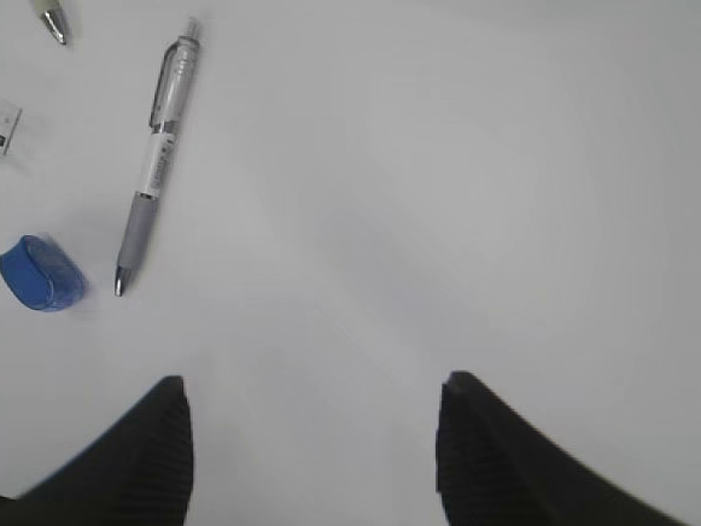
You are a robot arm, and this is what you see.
**How far does the hand have to reach forward to get level with the pen seen at column 179, row 60?**
226 mm

**how much to nudge the hand left or right for the pen seen at column 179, row 60**
left by 64 mm

